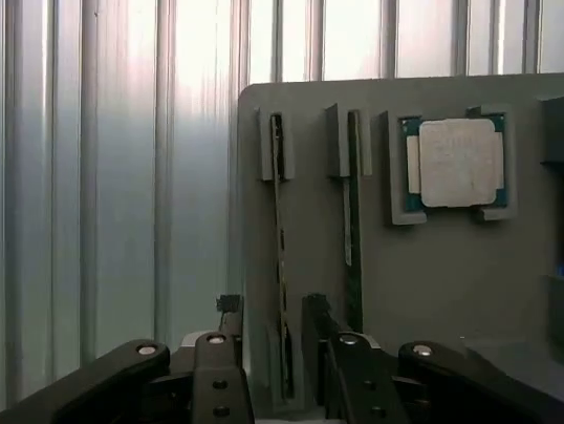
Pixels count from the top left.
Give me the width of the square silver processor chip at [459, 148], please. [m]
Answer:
About 0.043 metres
